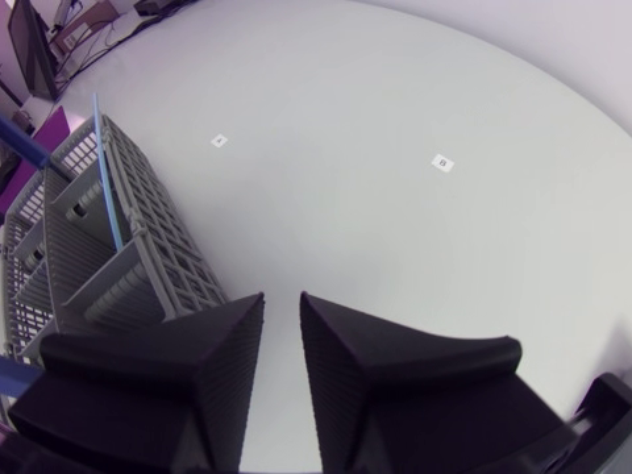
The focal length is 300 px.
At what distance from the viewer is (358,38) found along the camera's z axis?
353 mm

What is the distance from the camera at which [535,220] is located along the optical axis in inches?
8.30

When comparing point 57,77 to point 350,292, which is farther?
point 57,77

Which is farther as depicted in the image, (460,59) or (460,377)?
(460,59)

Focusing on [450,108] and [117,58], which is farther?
[117,58]

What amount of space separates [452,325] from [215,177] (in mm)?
254

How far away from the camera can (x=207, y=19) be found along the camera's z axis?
50.2 centimetres

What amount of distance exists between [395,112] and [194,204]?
0.225 m

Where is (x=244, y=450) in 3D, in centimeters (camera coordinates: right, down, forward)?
(-4.8, 16.1, 17.7)

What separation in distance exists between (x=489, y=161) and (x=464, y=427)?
27.1 centimetres

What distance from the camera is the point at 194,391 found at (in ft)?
0.121

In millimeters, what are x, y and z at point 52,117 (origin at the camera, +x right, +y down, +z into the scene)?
(-670, -302, 497)

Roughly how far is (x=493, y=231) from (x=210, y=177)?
0.271 metres

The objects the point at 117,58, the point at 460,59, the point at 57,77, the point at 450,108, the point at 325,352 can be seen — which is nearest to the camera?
the point at 325,352

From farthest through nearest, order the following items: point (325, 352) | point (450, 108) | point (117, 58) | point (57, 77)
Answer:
point (57, 77)
point (117, 58)
point (450, 108)
point (325, 352)

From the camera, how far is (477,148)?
0.819 ft

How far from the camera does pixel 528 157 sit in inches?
9.27

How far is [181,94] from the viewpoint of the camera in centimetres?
37.3

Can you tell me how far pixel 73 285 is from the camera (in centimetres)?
16.5

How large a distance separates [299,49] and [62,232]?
0.373 meters

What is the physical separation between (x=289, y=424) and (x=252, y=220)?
6.74 inches

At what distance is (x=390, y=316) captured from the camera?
0.206 meters

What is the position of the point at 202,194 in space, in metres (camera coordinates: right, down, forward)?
(-0.113, -0.042, 0.281)
